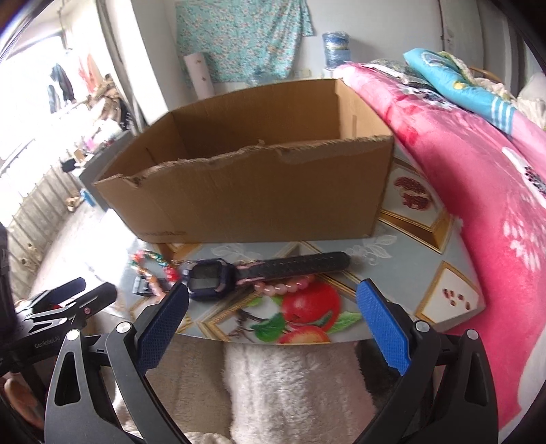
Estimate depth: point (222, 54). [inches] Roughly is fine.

61 inches

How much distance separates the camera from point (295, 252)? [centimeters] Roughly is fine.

21 centimeters

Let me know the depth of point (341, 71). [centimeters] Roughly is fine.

70 centimeters

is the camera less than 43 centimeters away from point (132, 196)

yes

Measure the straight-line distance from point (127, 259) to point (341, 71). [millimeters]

1004 millimeters

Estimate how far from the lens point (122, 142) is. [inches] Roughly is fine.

48 inches

